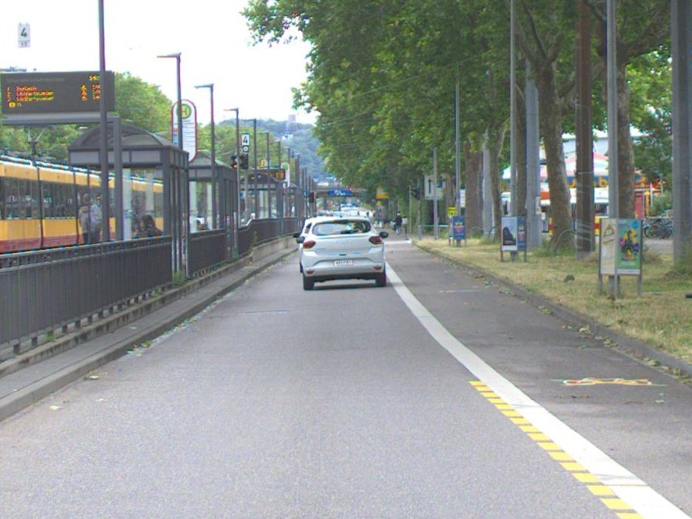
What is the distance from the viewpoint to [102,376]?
2477cm

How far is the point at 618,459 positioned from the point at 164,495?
12.7 ft

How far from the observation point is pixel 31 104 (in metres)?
38.5

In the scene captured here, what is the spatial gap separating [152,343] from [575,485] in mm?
16052

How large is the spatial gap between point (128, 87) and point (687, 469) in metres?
20.9

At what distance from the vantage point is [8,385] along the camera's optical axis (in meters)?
21.9

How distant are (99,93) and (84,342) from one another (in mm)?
10800

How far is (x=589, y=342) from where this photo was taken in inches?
1251

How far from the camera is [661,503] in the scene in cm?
1464

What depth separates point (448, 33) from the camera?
7973cm

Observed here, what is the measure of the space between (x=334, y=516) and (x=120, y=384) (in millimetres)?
10613

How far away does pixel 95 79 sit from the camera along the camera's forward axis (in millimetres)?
38445

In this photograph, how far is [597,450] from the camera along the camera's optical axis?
17845 mm

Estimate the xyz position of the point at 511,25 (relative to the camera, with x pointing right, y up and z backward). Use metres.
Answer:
(4.98, 6.97, -78.33)

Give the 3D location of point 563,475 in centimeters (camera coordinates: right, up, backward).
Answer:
(135, -133, -1618)

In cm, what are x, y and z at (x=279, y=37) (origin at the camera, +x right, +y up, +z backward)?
(-152, 504, -5964)

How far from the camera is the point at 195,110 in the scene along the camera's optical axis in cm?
5637
